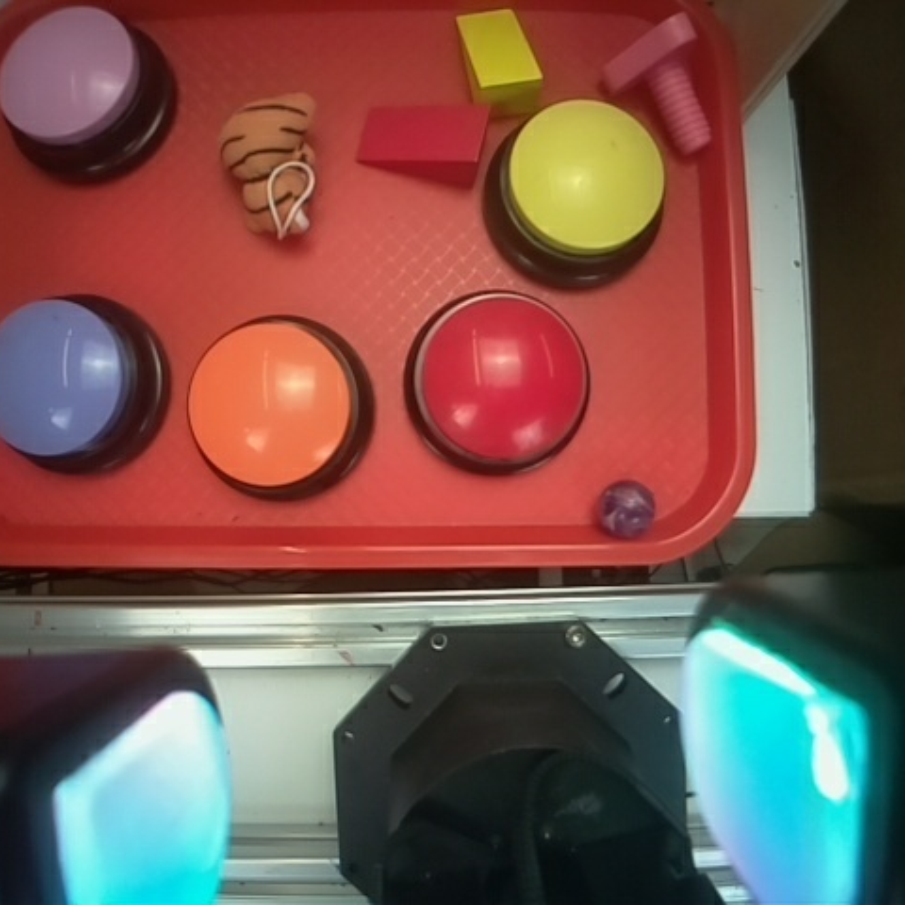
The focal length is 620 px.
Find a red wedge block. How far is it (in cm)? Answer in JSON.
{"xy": [427, 144], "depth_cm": 28.9}
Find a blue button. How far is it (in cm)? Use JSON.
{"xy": [57, 378], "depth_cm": 25.3}
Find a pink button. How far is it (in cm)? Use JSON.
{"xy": [70, 70], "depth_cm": 26.1}
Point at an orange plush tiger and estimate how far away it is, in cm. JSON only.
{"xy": [268, 148], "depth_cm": 27.0}
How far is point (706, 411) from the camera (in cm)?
29.8
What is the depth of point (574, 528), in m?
0.290
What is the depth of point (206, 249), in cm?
29.3
